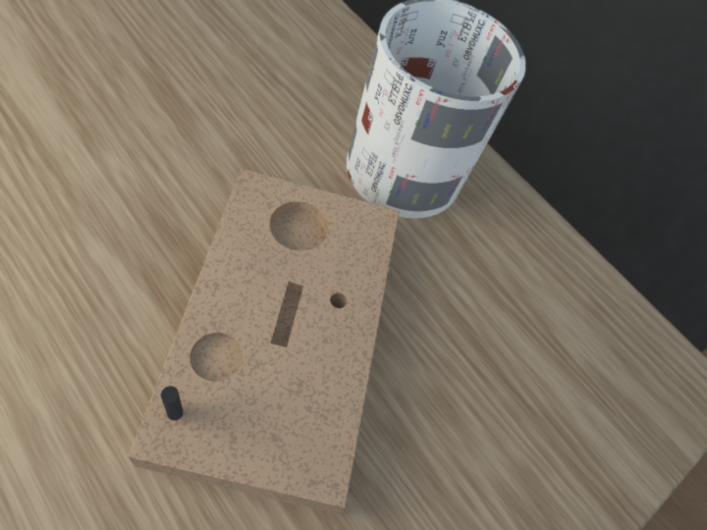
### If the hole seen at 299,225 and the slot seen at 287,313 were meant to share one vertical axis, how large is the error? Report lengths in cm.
6.7 centimetres.

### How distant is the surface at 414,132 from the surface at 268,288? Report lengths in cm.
13.6 centimetres.

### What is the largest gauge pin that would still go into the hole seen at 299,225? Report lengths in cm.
4.0 centimetres.

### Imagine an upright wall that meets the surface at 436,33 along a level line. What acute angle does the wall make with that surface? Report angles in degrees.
0°.

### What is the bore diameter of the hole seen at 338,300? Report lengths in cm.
1.1 centimetres.

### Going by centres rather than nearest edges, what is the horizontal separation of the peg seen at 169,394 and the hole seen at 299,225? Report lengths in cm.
14.5 centimetres.

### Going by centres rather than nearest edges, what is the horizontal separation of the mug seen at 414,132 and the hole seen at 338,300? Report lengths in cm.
14.8 centimetres.

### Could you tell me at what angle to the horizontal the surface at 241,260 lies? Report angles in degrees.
0°.

